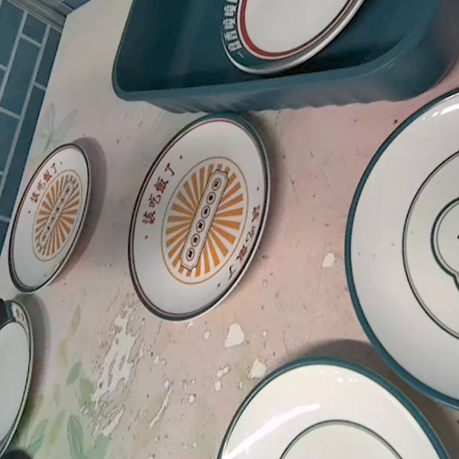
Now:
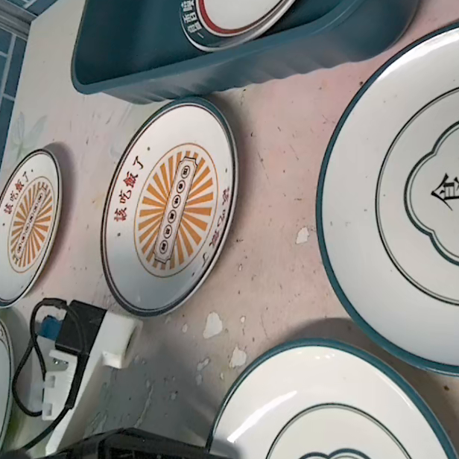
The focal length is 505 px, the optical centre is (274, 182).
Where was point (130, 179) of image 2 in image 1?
[160, 184]
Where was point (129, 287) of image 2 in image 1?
[154, 289]
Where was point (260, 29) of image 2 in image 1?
[300, 57]
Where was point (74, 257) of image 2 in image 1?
[100, 253]
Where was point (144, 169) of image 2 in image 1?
[175, 176]
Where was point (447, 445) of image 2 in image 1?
out of view
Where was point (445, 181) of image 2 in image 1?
out of view
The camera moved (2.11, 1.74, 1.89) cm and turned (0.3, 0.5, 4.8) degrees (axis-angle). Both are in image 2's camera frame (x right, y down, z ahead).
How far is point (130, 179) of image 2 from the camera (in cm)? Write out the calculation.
In image 1: (160, 184)
Lens distortion: small
Corrected for the turn = (160, 184) rotated by (-0.3, -0.5, -4.8) degrees = (156, 196)
Disparity in x = 156 − 130 = 26 px
Pixels from centre = 156 − 274 = -118 px
Depth = (focal length × move right − pixels from centre × move ahead) / disparity = (505 × 2.11 − (-118) × 1.89) / 26 = (1065.55 − (-223.02)) / 26 = 1288.57 / 26 = 49.6 cm
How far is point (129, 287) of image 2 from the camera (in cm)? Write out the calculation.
In image 1: (154, 289)
Lens distortion: small, but non-square pixels can throw off triangulation
Depth ≈ 44.7 cm
